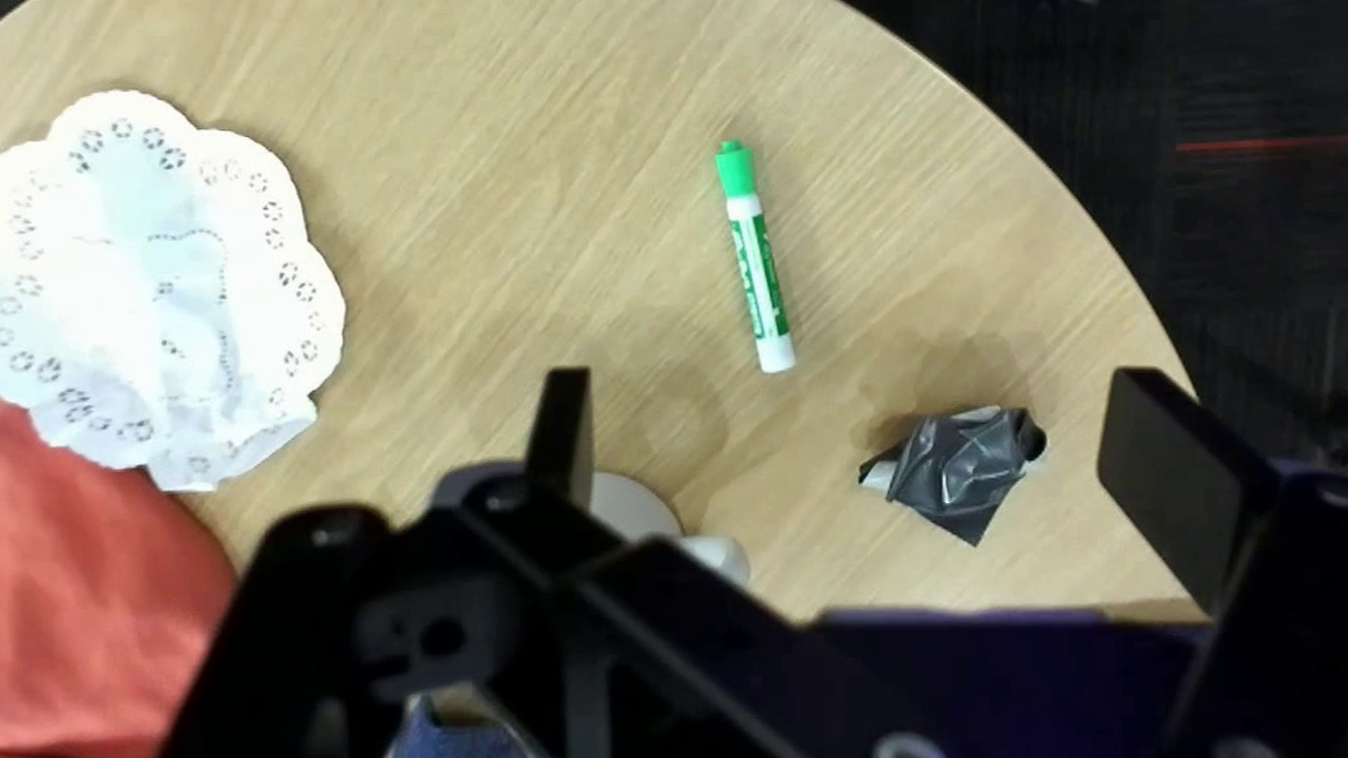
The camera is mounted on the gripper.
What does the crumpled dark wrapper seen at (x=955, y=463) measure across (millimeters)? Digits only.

61

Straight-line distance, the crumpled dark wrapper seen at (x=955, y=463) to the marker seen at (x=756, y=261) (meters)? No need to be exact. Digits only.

0.15

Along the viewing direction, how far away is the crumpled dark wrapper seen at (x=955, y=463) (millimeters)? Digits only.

486

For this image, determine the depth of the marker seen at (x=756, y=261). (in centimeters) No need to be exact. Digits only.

47

